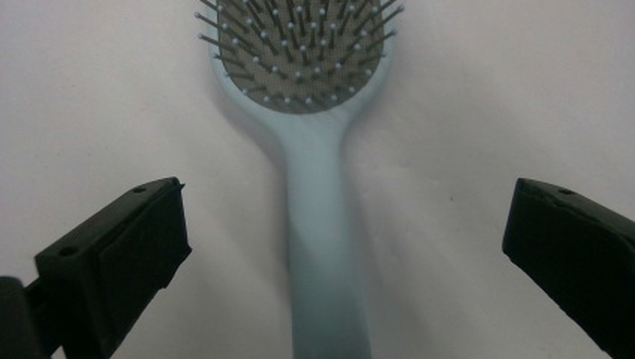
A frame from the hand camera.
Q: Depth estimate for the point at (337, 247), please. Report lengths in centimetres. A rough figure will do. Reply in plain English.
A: The point at (337, 247) appears at a camera distance of 12 centimetres.
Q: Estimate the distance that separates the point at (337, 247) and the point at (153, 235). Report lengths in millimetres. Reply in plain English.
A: Going straight from the point at (337, 247) to the point at (153, 235) covers 64 millimetres.
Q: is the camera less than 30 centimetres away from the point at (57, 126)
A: Yes.
